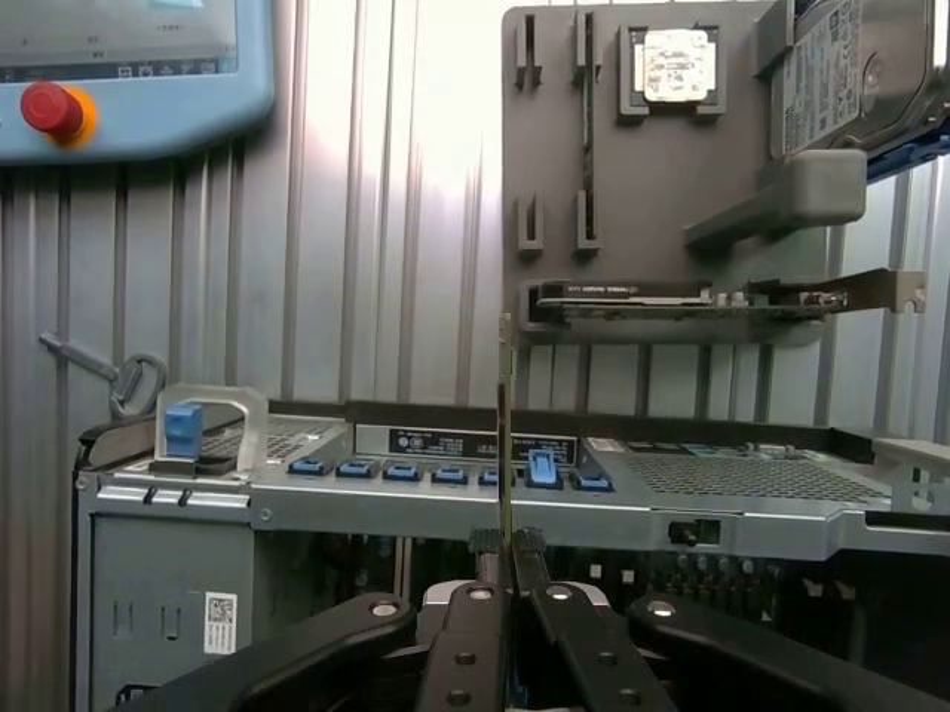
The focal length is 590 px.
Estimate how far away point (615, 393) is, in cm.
38.8
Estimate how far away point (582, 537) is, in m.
0.224
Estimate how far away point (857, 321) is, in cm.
38.1
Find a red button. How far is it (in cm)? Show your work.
Position in the image: (51, 110)
Endpoints: (42, 131), (63, 90)
Size in pixels = sqrt((63 - 42)^2 + (131 - 90)^2) = 46 px
Real size ≈ 2.7 cm
Distance from the camera = focal length * real size / size in pixels = 590 * 2.7 / 46 = 34.6 cm
